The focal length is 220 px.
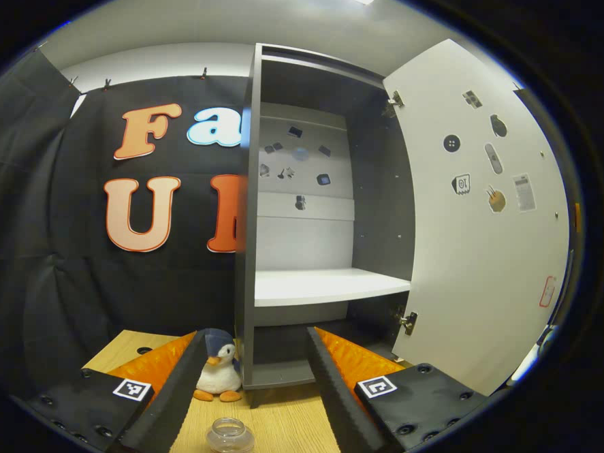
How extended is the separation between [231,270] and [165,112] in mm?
801

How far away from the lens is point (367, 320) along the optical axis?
551 millimetres

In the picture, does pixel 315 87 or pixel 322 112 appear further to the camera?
pixel 322 112

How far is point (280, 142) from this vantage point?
0.639 m

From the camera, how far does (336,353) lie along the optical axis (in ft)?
0.356

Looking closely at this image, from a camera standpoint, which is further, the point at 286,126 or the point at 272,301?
the point at 286,126

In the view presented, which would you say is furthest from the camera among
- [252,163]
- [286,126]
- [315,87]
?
[286,126]

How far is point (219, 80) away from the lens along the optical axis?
774 mm

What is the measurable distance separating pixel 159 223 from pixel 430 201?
79.8cm

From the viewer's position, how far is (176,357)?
86 millimetres

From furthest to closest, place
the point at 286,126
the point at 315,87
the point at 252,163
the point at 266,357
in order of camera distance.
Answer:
1. the point at 286,126
2. the point at 315,87
3. the point at 266,357
4. the point at 252,163

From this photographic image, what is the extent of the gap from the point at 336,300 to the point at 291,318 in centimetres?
32.1

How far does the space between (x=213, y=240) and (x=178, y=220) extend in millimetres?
150

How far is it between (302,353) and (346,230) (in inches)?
16.77

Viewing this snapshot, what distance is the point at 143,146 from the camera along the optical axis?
633 mm

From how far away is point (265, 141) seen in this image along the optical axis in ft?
2.047

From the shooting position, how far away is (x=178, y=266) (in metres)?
0.647

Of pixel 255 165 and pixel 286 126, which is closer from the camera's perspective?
pixel 255 165

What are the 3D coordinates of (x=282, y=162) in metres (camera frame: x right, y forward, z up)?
(-0.053, 0.635, 0.221)

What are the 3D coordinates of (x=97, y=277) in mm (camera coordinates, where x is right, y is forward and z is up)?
(-780, 541, -225)

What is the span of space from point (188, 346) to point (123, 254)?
2.419ft

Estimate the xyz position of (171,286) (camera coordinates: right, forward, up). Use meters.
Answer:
(-0.447, 0.635, -0.241)

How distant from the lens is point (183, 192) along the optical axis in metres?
0.673
